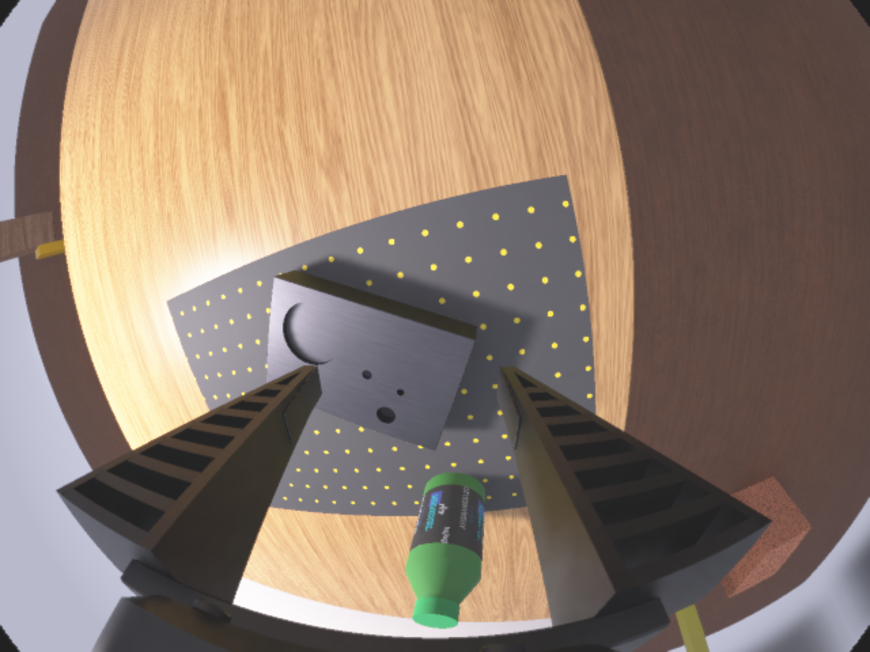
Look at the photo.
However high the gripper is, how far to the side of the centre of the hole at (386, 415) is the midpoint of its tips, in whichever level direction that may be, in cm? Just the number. 8.2
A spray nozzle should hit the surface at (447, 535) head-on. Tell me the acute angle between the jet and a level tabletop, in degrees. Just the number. 0
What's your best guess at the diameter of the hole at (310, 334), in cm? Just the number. 4.5
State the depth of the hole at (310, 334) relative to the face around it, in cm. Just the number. 0.5
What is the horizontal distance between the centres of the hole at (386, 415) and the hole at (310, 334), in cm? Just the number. 7.6
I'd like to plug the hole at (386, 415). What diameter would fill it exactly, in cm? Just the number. 1.4
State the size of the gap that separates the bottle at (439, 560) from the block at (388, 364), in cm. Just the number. 4.7
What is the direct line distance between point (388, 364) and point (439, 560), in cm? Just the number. 13.7
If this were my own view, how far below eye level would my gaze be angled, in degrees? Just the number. 70
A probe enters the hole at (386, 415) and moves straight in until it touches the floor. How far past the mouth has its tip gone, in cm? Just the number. 0.8
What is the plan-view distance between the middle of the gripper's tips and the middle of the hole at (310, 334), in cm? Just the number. 8.8
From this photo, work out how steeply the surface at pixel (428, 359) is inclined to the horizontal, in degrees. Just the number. 0
